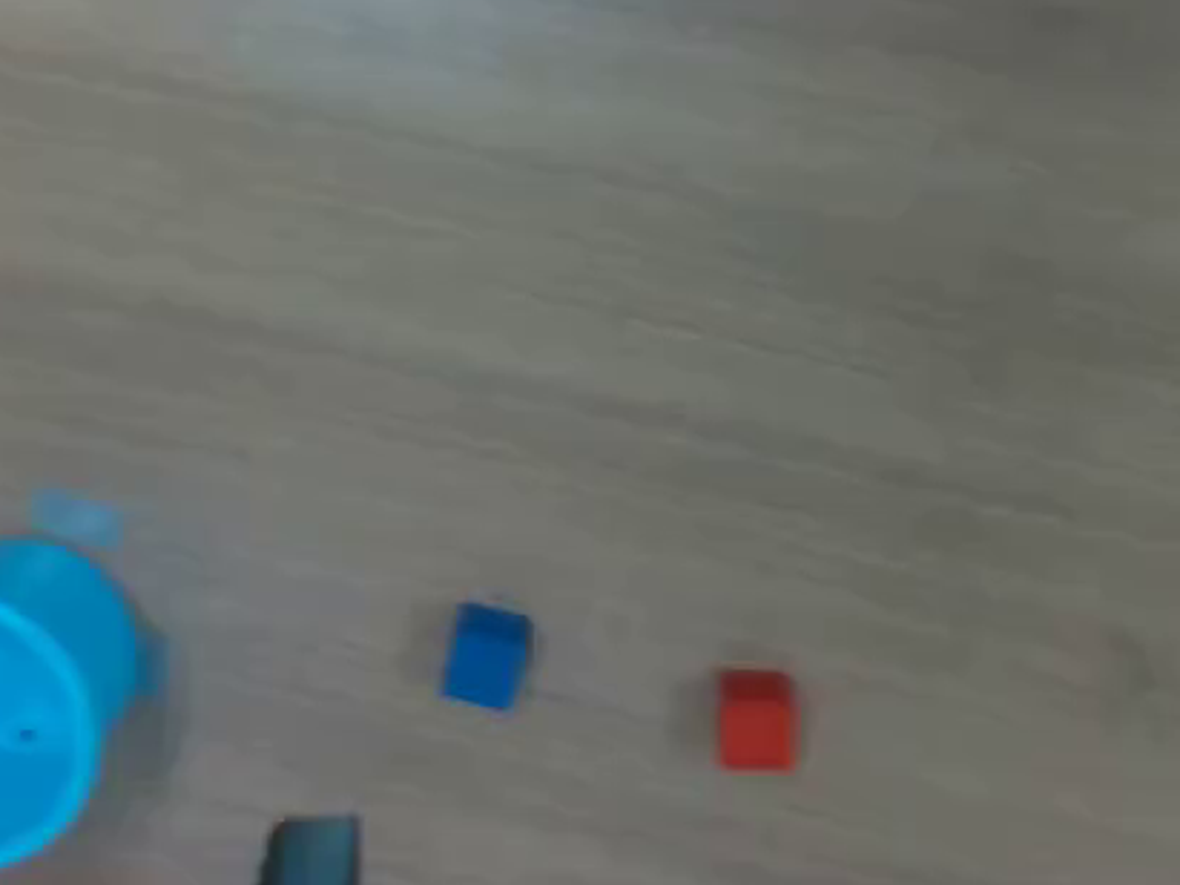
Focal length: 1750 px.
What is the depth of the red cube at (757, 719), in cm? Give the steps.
Actual size ≈ 3.5 cm
Edge pixels: (757, 670), (757, 771)
Apparent size = 771 − 670 = 101 px
Depth = focal length × actual size / apparent size = 1750 × 3.5 / 101 = 60.6 cm
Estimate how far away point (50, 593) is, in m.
0.602
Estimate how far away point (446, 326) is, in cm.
61.0
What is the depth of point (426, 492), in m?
0.623
